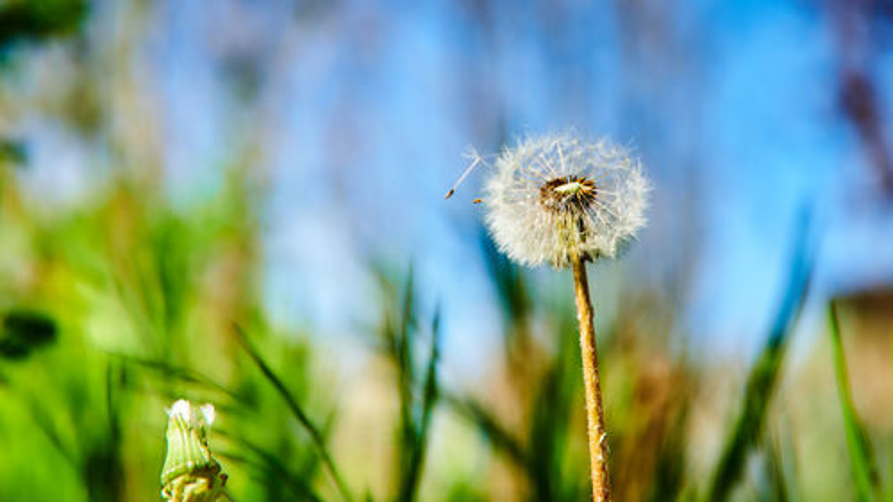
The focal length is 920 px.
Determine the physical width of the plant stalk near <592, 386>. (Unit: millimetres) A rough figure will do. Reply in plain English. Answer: Best guess: 4 millimeters.
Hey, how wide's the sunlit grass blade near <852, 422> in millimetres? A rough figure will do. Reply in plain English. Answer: roughly 4 millimeters
